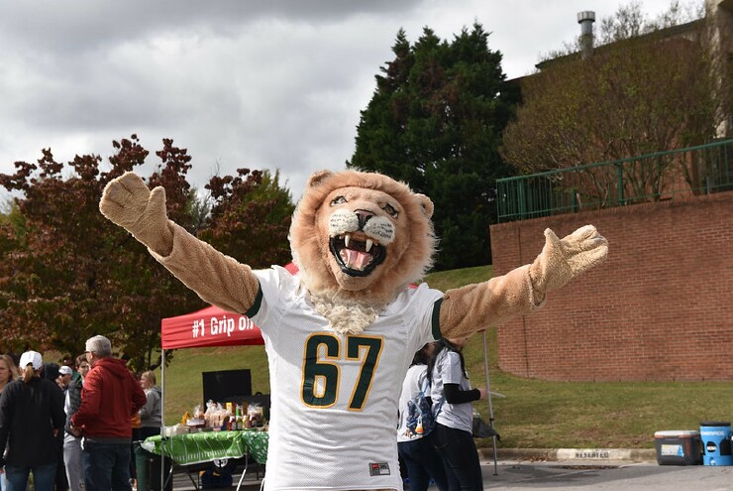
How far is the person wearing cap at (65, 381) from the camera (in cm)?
1299.2
